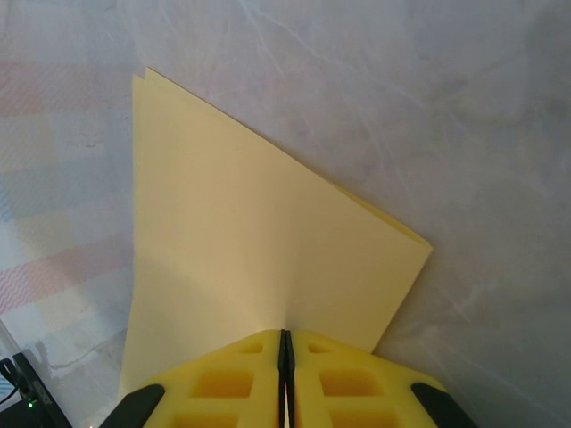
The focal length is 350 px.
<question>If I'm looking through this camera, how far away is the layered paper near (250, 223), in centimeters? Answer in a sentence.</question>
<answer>The camera depth at the layered paper near (250, 223) is 9.0 centimetres.</answer>
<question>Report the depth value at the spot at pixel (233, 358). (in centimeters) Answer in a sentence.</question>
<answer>Measured from the camera, the spot at pixel (233, 358) is 7.2 centimetres away.</answer>
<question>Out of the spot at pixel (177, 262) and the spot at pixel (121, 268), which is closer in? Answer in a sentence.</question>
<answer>Comparing how far the spot at pixel (177, 262) and the spot at pixel (121, 268) are from the camera, the nearer is the spot at pixel (177, 262).</answer>
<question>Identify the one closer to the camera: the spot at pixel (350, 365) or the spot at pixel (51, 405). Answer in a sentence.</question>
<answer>In the comparison between the spot at pixel (350, 365) and the spot at pixel (51, 405), the closer to the camera is the spot at pixel (350, 365).</answer>
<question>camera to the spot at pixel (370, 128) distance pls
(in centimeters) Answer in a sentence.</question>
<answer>The spot at pixel (370, 128) has a depth from the camera of 6.2 centimetres.</answer>
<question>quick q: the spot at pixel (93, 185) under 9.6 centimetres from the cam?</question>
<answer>no</answer>
